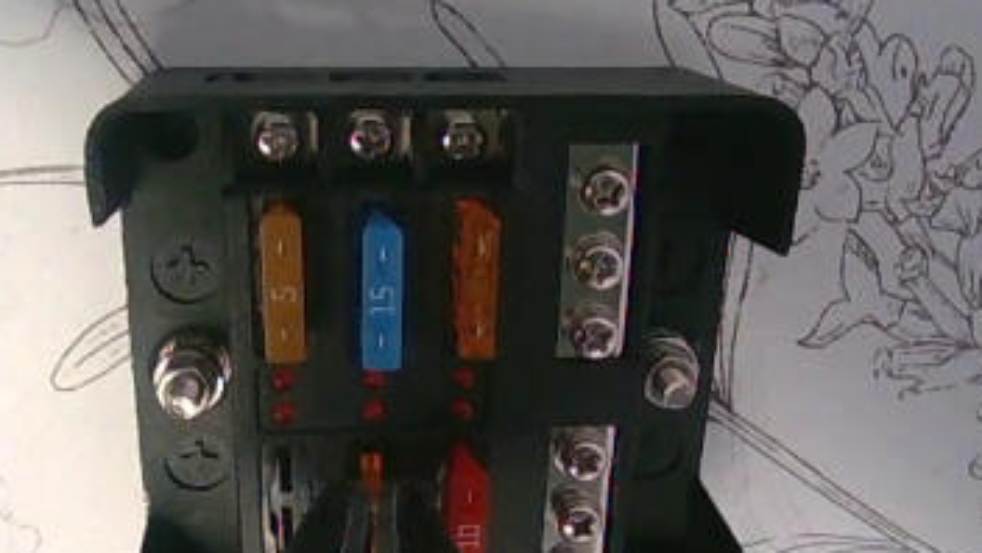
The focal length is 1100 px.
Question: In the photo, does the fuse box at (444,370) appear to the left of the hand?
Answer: no

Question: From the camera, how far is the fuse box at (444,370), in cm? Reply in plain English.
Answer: It's 15.1 cm away.

